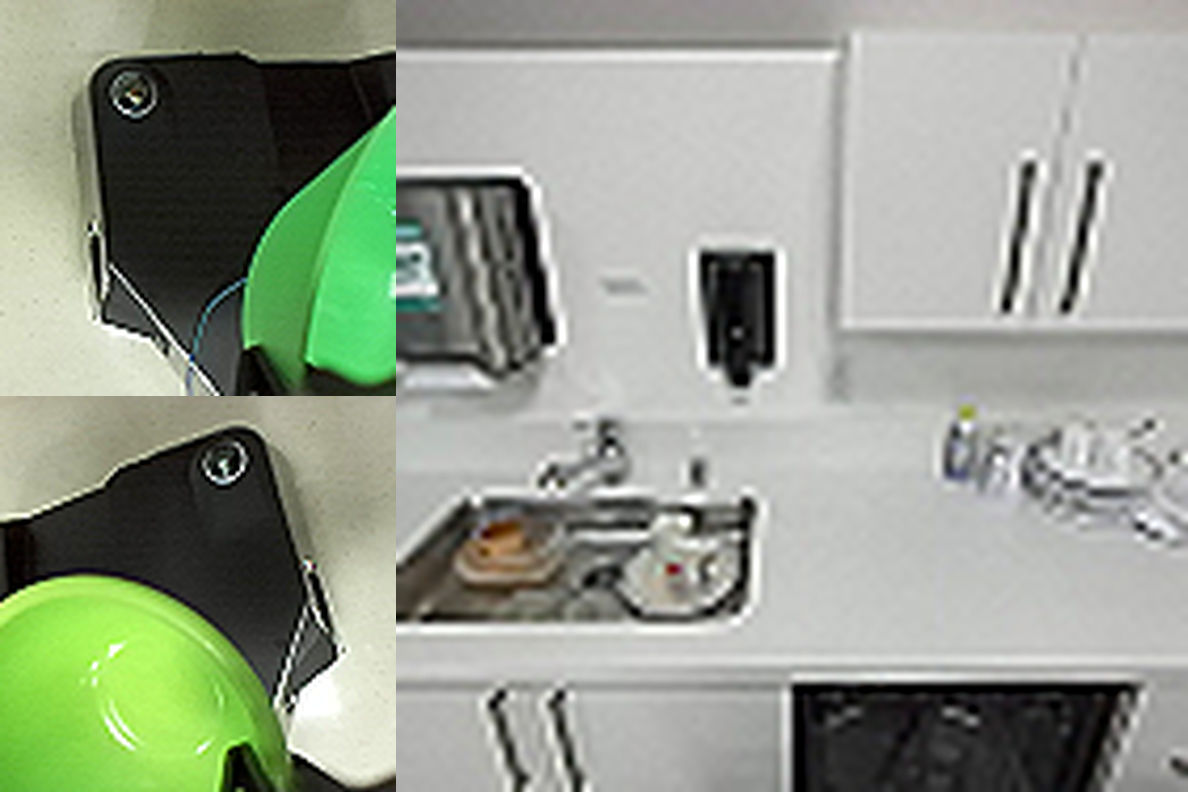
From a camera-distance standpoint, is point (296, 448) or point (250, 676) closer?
point (250, 676)

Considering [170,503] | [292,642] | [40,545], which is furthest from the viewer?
[40,545]

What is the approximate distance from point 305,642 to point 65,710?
1.040 ft

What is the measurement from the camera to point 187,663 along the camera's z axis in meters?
0.157

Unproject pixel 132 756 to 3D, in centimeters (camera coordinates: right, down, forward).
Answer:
(-2.8, 6.9, 16.3)

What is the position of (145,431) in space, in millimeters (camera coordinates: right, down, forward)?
(-114, -355, 834)

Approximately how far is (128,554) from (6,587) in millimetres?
210

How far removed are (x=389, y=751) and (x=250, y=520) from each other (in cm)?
50.6

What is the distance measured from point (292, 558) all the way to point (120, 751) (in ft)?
1.061

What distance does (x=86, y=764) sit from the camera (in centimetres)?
15.8

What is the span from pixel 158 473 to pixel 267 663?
0.284m

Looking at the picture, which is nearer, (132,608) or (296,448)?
(132,608)

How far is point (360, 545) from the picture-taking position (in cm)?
69.4

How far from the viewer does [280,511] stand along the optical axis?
0.447 m

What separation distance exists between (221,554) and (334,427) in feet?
1.411

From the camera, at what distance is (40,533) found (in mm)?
626

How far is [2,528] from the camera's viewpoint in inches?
23.69

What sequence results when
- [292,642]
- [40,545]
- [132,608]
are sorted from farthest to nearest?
[40,545]
[292,642]
[132,608]

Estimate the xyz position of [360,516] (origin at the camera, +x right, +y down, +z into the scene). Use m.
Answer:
(0.299, -0.144, 0.695)

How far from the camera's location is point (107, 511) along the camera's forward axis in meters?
0.565

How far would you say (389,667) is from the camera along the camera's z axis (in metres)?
0.673

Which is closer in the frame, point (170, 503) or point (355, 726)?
point (170, 503)

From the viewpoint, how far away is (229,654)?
0.150 meters
